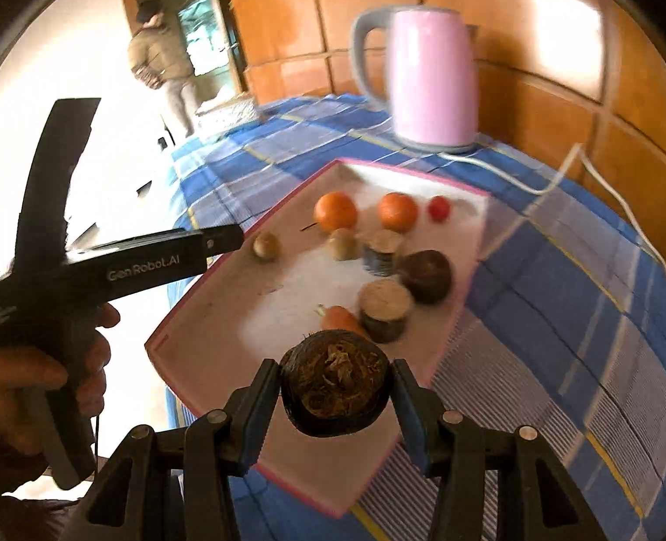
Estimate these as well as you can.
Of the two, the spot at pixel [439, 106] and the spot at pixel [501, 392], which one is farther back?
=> spot at pixel [439, 106]
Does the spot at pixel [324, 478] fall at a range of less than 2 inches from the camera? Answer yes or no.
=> no
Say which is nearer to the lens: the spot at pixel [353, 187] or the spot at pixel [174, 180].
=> spot at pixel [353, 187]
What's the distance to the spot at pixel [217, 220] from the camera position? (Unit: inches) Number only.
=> 12.5
